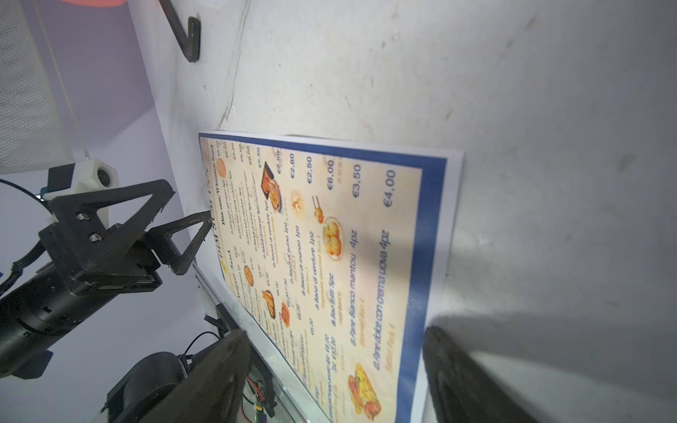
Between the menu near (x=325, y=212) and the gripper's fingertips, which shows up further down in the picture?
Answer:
The gripper's fingertips are further down in the picture.
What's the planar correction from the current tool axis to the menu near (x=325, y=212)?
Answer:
Go 6 millimetres left and 27 millimetres up.
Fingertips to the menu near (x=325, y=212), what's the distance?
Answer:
It's 60 millimetres.
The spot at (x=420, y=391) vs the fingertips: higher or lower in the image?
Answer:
In the image, the spot at (x=420, y=391) appears lower than the fingertips.
